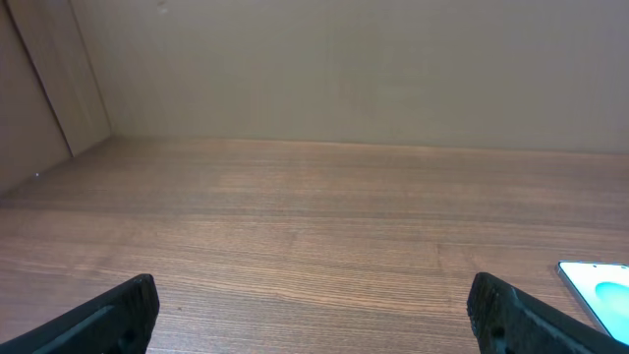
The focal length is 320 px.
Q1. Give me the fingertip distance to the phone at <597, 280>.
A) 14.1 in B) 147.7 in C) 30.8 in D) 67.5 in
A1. A)

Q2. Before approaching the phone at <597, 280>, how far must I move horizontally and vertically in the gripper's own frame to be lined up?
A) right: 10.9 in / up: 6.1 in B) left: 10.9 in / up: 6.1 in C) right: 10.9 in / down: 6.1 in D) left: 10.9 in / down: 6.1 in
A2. C)

